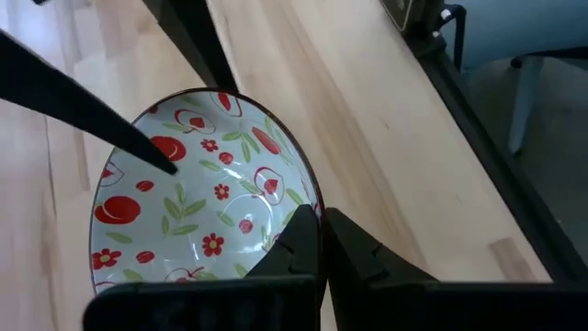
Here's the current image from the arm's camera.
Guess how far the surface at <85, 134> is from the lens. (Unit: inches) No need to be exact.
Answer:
12 inches.
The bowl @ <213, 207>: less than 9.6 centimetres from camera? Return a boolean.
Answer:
False
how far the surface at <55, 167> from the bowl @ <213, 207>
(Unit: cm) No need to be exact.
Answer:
27 centimetres.
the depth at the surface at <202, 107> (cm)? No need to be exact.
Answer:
13 centimetres.
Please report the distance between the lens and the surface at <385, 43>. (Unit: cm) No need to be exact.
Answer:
27 centimetres.
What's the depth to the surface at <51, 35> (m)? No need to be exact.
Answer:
0.37 metres.
